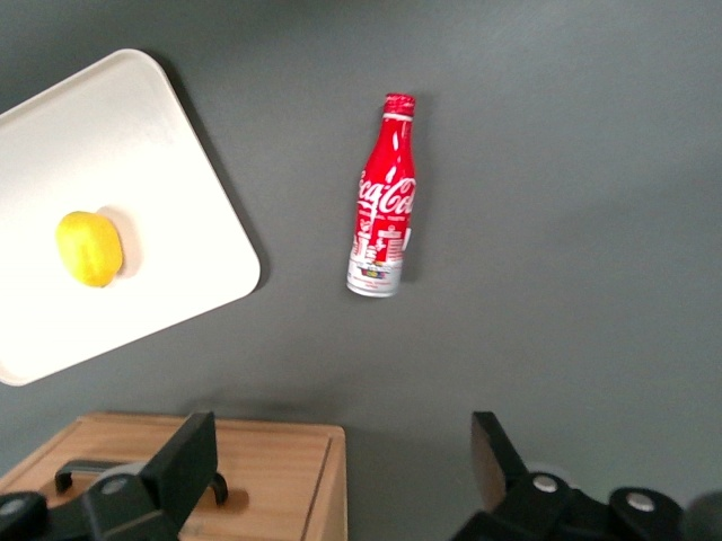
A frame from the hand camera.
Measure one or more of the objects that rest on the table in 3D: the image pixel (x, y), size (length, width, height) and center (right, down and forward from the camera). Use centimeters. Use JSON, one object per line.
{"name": "red coca-cola bottle", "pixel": [386, 192], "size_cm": [18.2, 5.0, 5.7], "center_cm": [2.5, -6.8, 41.0]}

